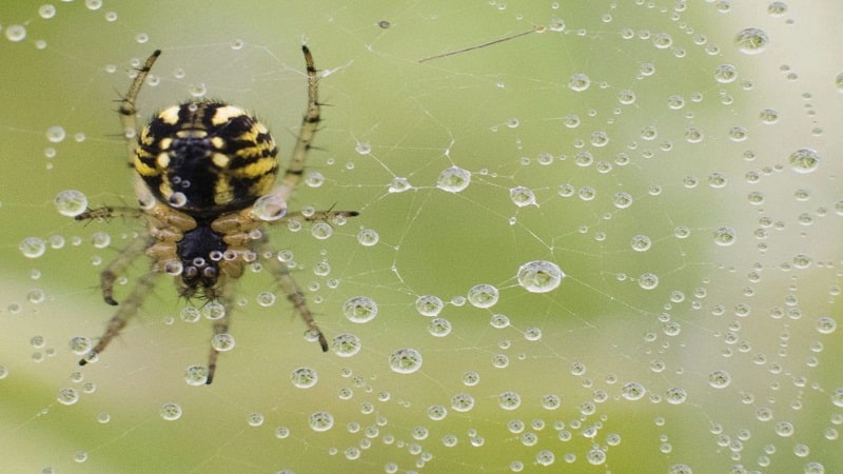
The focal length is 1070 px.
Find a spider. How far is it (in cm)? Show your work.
Position in the image: (206, 206)
Opposite edges: (206, 380), (304, 45)
Span in the image = sqrt((304 - 206)^2 + (380 - 45)^2) = 349 px
Actual span: about 1.2 cm
Depth = focal length * actual span / span in the image = 1070 * 1.2 / 349 = 3.7 cm
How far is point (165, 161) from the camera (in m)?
0.04
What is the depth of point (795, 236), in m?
0.04
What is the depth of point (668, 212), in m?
0.05
